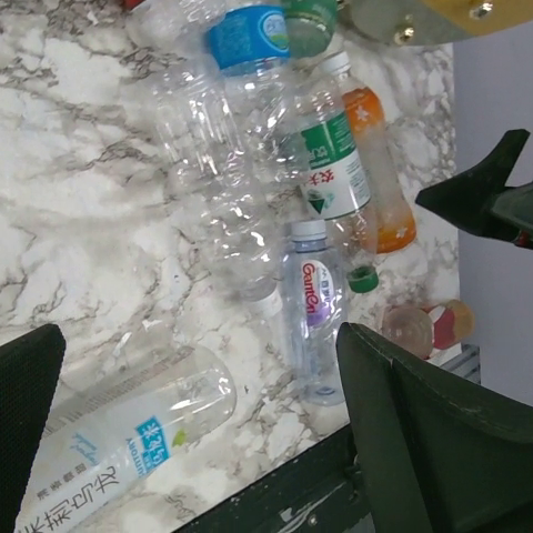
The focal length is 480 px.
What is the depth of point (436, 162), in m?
0.728
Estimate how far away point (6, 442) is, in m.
0.109
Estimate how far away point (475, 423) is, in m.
0.074
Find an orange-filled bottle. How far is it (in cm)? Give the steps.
Pixel: (363, 104)
Endpoints: (339, 54), (402, 248)
Apparent size = sqrt((402 - 339)^2 + (248 - 54)^2) = 204 px
Physical size: about 21.5 cm
Distance = focal length * physical size / apparent size = 480 * 21.5 / 204 = 50.6 cm
